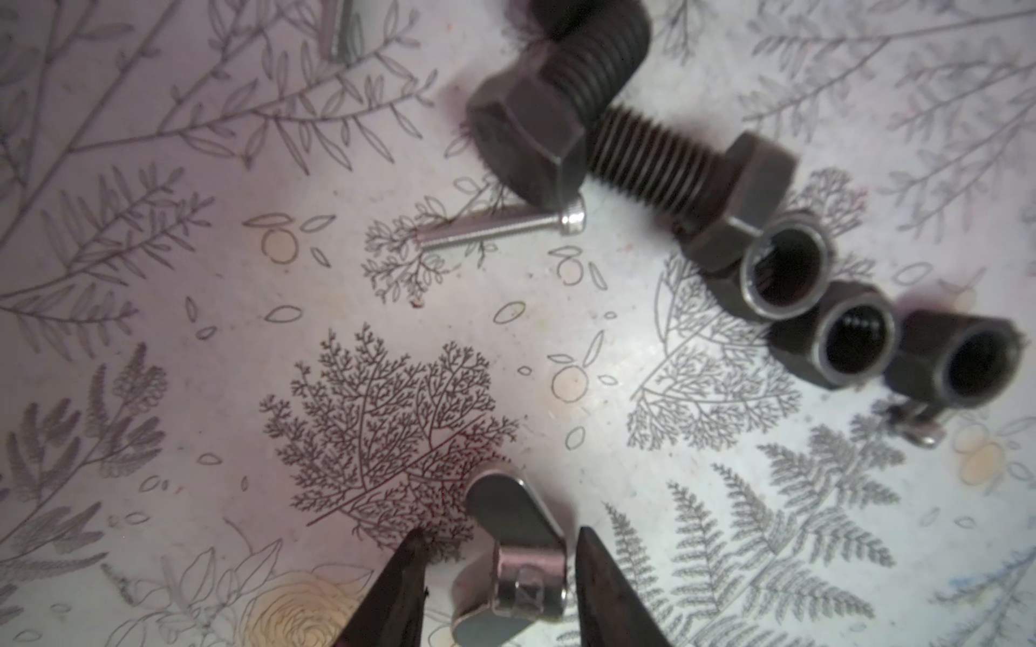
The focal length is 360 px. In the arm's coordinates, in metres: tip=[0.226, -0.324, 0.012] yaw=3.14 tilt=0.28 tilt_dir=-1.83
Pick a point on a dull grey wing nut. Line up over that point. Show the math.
Dull grey wing nut: at (521, 571)
Spot straight below the gripper: (507, 539)
Error right in the picture ≈ 0.002 m
Error up in the picture ≈ 0.000 m
Picture right, in the arm's axes = (cos(yaw), sin(yaw)) = (cos(3.14), sin(3.14)) = (-1.000, 0.002)
Picture up, in the arm's axes = (-sin(yaw), cos(yaw)) = (-0.002, -1.000)
Move = error right * picture right + error up * picture up = 0.002 * (-1.000, 0.002) + 0.000 * (-0.002, -1.000) = (-0.002, 0.000) m
Target = tip + move = (0.226, -0.324) + (-0.002, 0.000) = (0.224, -0.324) m
Length of the move = sqrt((-0.002)^2 + 0.000^2) = 0.002 m
Lined up to begin with (within 0.02 m)? 0.002 < 0.02, so yes
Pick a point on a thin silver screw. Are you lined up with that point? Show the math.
Thin silver screw: at (504, 227)
Spot straight below the gripper: (507, 539)
Error right in the picture ≈ -0.001 m
Error up in the picture ≈ 0.074 m
Picture right, in the arm's axes = (cos(yaw), sin(yaw)) = (cos(3.14), sin(3.14)) = (-1.000, 0.002)
Picture up, in the arm's axes = (-sin(yaw), cos(yaw)) = (-0.002, -1.000)
Move = error right * picture right + error up * picture up = -0.001 * (-1.000, 0.002) + 0.074 * (-0.002, -1.000) = (0.001, -0.074) m
Target = tip + move = (0.226, -0.324) + (0.001, -0.074) = (0.227, -0.398) m
Length of the move = sqrt(0.001^2 + (-0.074)^2) = 0.074 m
Lined up (within 0.02 m)? 0.074 >= 0.02, so no
